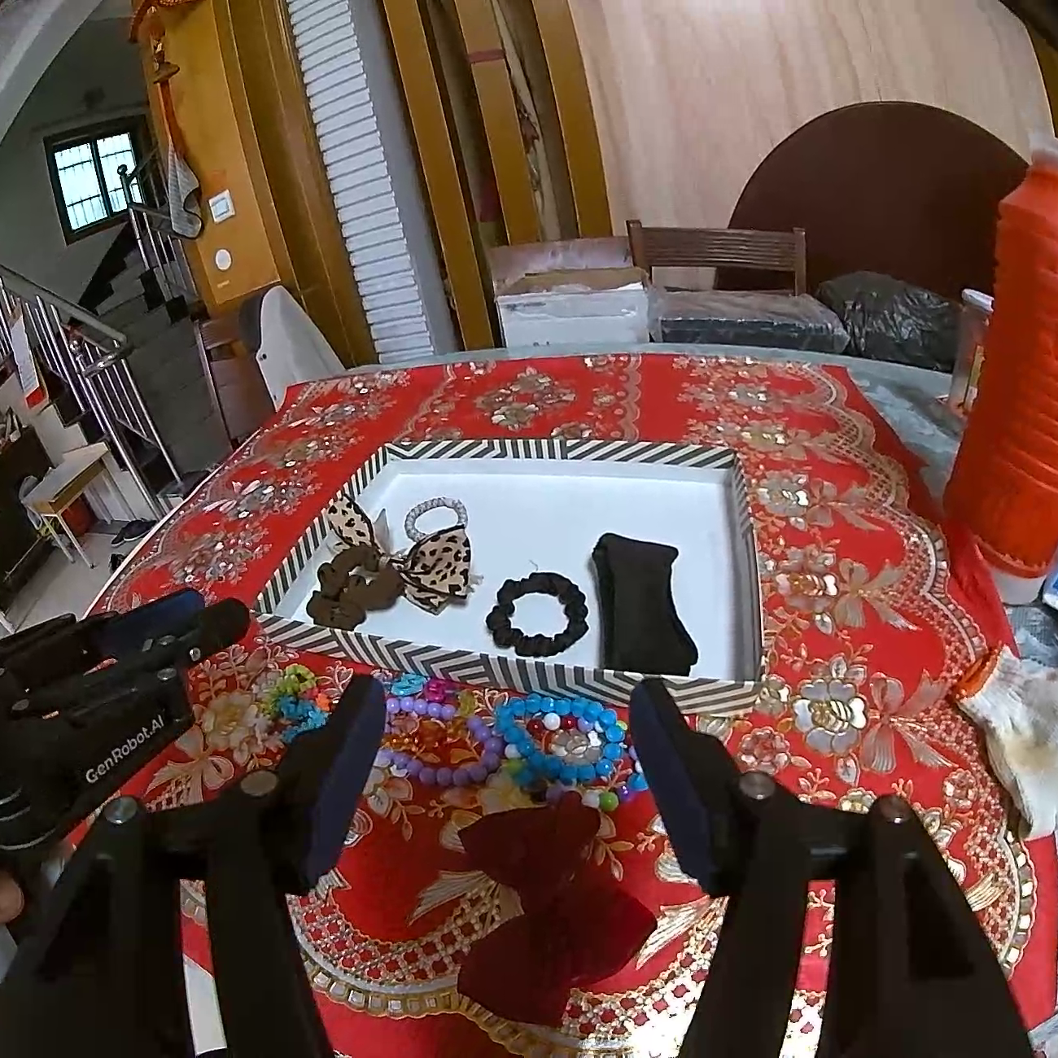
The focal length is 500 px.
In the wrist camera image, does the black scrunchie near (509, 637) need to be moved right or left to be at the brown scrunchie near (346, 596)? Left.
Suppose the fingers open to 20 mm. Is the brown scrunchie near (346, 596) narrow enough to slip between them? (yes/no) No.
